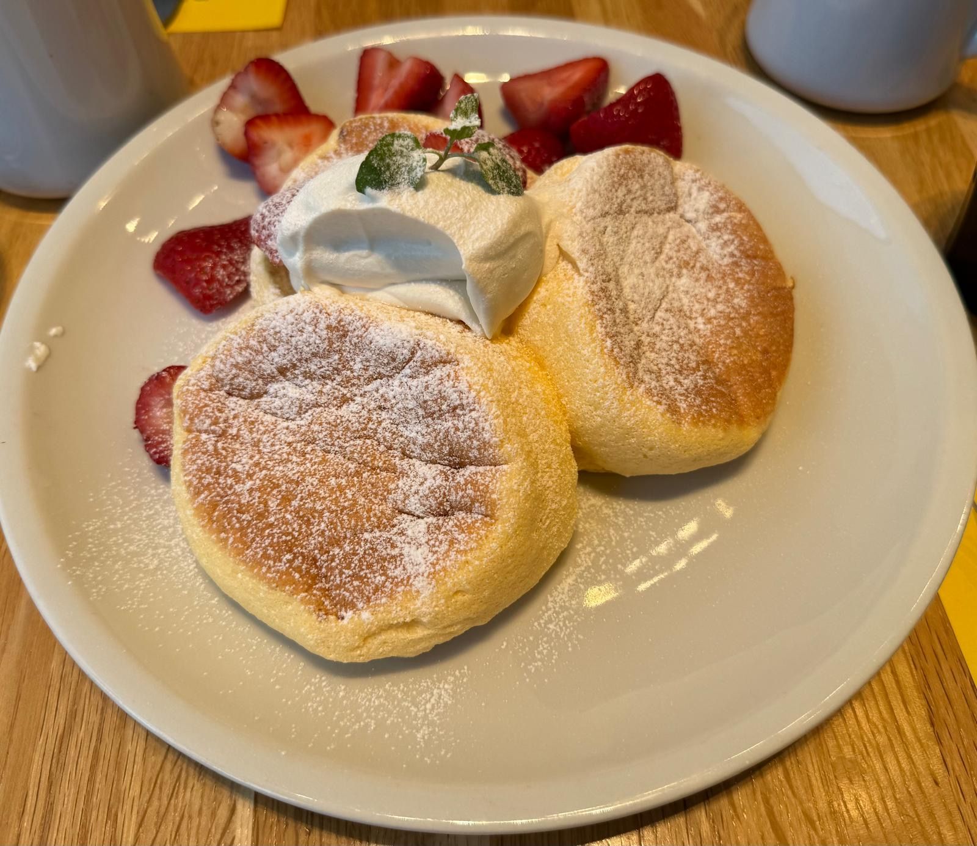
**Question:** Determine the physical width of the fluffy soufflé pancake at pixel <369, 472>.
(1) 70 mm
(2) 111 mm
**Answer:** 2

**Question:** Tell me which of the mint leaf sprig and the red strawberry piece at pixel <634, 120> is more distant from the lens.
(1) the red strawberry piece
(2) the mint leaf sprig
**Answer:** 1

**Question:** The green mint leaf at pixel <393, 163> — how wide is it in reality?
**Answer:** 15 mm.

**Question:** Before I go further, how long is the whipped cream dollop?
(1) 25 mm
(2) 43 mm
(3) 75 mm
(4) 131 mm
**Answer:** 3

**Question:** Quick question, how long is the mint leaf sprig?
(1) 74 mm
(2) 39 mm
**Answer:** 2

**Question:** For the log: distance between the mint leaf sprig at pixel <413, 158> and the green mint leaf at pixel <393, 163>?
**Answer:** 6 mm.

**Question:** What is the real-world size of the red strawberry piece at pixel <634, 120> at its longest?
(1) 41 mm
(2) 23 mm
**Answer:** 1

